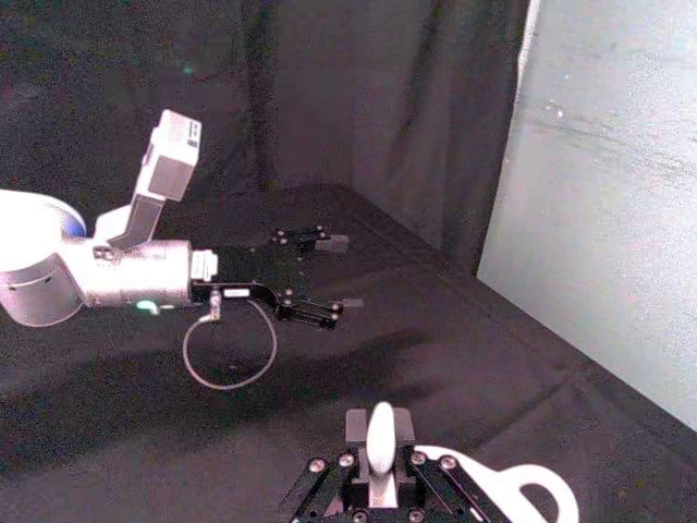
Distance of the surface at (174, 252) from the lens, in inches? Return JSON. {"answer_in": 13.9}
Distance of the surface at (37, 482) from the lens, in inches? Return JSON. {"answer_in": 13.0}
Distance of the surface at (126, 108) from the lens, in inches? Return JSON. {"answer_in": 26.0}
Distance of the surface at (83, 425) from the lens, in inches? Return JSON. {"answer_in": 14.7}
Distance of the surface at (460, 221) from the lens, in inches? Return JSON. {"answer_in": 36.8}
